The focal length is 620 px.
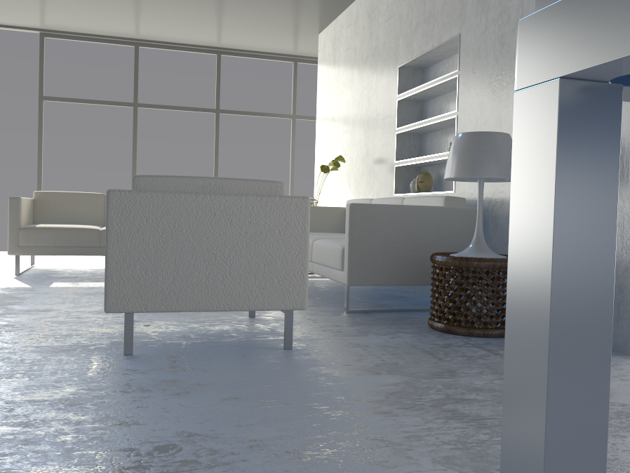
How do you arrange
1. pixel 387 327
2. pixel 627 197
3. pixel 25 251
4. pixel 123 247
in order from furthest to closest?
pixel 25 251 → pixel 387 327 → pixel 627 197 → pixel 123 247

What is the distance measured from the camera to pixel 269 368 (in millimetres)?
2109

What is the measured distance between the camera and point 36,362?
2101 millimetres

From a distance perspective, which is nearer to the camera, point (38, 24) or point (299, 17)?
point (299, 17)

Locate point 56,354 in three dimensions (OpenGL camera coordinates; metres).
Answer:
(-0.92, -0.42, -2.22)

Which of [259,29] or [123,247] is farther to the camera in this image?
[259,29]

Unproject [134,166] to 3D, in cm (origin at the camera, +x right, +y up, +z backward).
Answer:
(-213, 82, -732)

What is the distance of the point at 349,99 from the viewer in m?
5.80

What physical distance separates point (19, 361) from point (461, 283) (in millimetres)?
2055

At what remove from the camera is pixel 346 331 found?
2.82 metres

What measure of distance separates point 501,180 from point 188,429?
6.94ft

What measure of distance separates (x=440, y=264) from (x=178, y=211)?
128cm

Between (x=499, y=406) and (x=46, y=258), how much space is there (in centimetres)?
554

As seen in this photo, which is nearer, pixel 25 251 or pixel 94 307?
pixel 94 307

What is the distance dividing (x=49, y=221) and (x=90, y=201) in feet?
1.22

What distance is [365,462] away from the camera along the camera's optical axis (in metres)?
1.34

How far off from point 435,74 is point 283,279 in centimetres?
282

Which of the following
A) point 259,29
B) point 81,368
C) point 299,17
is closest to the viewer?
point 81,368

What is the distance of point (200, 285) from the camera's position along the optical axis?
2.28 metres

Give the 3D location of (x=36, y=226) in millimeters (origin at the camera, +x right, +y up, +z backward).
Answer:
(-2112, 77, -4721)

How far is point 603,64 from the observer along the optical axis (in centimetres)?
75

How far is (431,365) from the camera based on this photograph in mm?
2218

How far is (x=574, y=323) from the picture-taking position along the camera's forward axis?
838mm
